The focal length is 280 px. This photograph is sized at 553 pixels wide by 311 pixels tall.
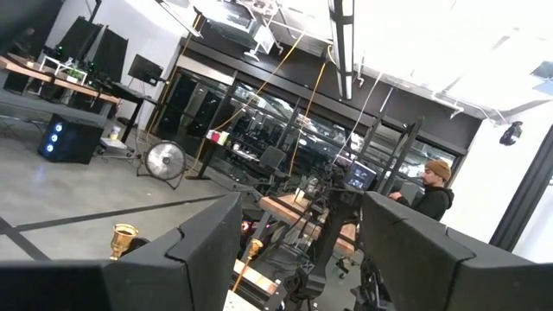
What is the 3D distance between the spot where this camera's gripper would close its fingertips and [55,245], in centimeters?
242.7

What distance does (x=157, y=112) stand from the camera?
17.891 feet

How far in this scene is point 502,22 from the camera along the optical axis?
2.569 metres

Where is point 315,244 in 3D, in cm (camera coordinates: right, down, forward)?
(10.2, 23.5, 75.7)

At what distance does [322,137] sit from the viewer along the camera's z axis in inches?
190.34

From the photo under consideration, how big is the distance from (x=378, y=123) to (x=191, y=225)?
15.685ft

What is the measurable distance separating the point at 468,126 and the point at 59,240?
17.081 feet

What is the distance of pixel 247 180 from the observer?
5.264 metres

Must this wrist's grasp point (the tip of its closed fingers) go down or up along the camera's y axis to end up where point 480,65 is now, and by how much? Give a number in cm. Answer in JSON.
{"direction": "up", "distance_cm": 110.5}

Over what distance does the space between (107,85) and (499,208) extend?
5.025 metres

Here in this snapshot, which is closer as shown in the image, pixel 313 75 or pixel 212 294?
pixel 212 294

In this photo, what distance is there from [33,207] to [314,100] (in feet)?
13.102

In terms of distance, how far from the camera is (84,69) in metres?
3.103

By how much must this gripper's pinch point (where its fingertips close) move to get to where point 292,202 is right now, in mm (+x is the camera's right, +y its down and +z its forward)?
(107, 343, 2179)

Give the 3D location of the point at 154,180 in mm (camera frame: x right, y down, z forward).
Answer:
(-1779, 326, 4001)

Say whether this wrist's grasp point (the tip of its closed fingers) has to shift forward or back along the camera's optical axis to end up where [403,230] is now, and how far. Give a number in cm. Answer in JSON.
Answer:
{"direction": "back", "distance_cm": 3.3}

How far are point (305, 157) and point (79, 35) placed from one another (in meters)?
3.573

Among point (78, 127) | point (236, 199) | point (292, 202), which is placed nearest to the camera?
point (236, 199)

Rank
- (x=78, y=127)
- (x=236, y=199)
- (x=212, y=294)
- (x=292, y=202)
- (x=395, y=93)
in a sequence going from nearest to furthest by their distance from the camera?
(x=212, y=294) < (x=236, y=199) < (x=292, y=202) < (x=78, y=127) < (x=395, y=93)

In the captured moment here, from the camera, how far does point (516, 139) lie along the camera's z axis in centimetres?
355.1

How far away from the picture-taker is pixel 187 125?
17.386 ft

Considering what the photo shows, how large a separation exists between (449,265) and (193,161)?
5.406 m

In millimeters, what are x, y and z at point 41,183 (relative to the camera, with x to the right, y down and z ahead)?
(-2192, 234, 2555)

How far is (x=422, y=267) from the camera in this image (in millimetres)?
69

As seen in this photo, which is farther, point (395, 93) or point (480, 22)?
point (395, 93)

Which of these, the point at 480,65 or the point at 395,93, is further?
the point at 395,93

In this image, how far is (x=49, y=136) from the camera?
10.023ft
